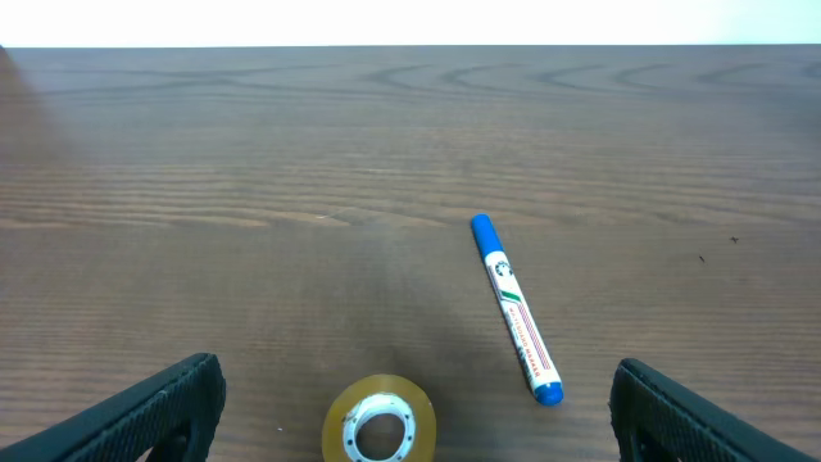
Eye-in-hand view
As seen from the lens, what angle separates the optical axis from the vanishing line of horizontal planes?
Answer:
46°
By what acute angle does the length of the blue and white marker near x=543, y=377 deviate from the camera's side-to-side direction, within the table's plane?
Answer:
80°
